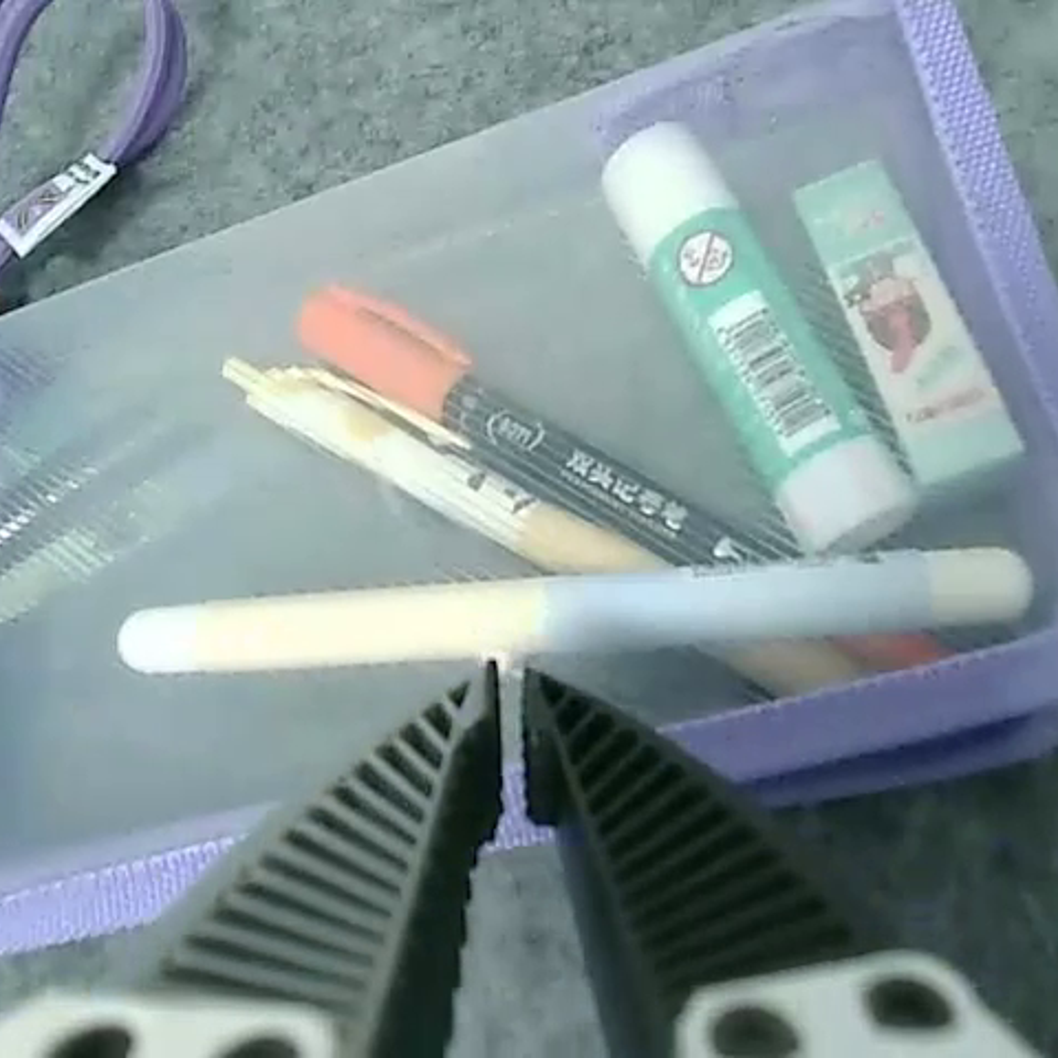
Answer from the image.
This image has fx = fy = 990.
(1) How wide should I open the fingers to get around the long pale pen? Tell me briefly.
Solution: Around 1.1cm, I'd say.
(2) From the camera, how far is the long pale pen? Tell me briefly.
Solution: 14.5cm.
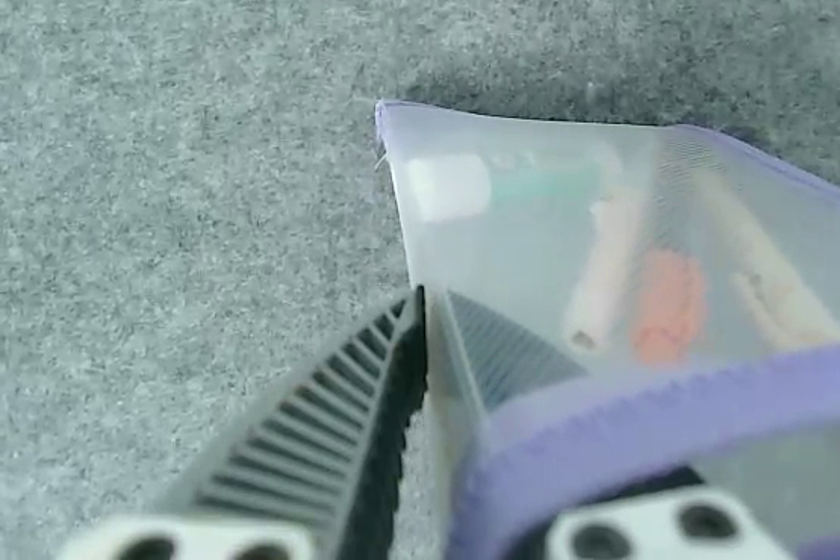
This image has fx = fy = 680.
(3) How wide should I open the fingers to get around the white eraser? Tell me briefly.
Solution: Around 2.9cm, I'd say.
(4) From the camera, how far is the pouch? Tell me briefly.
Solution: 25.2cm.
